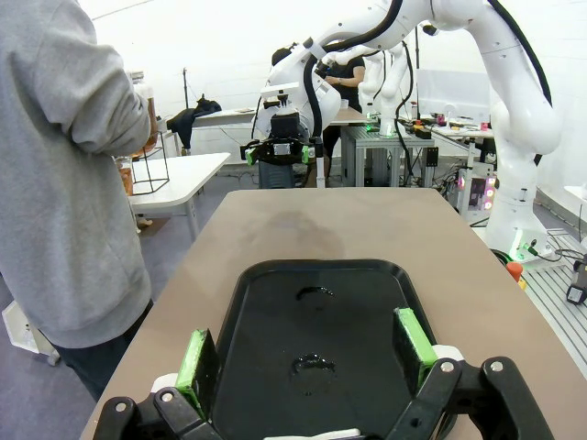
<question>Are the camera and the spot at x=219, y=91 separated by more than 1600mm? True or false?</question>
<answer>true</answer>
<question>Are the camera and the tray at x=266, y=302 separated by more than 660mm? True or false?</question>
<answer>false</answer>
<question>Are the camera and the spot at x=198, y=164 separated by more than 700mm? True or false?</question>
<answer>true</answer>
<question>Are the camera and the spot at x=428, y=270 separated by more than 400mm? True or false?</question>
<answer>true</answer>
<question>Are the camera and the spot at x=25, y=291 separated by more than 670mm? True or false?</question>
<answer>false</answer>
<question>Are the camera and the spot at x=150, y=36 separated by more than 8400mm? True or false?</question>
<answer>false</answer>
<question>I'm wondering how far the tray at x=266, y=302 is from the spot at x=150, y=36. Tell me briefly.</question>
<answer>Somewhere around 4176mm.</answer>
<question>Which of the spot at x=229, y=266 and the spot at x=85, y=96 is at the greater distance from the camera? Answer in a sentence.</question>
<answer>The spot at x=229, y=266, it's more distant.</answer>
